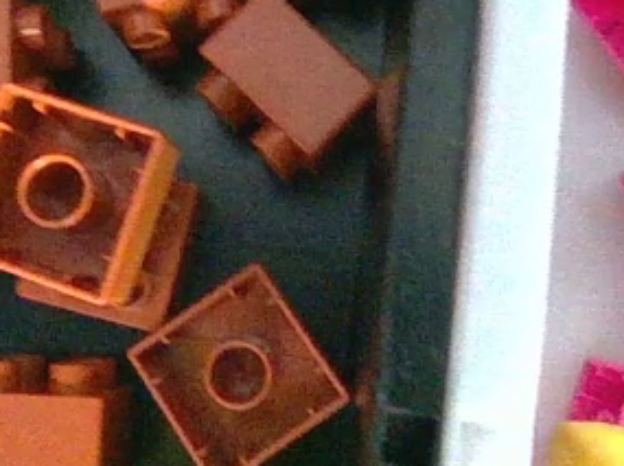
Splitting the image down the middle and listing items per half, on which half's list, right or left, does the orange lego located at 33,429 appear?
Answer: left
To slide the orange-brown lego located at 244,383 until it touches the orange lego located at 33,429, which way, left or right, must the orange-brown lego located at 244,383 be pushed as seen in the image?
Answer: left
